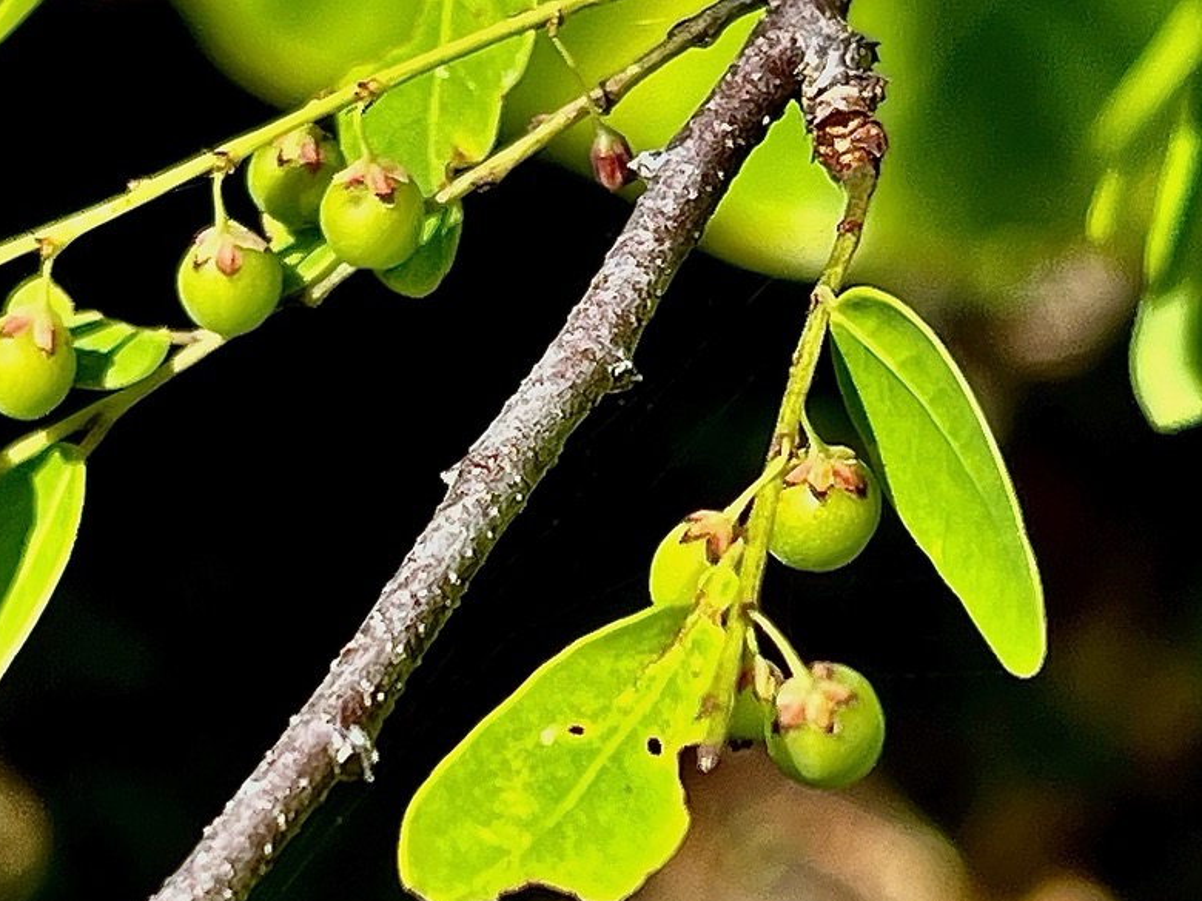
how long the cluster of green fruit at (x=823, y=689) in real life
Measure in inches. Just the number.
0.5
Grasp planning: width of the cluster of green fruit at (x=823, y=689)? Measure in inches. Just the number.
0.3
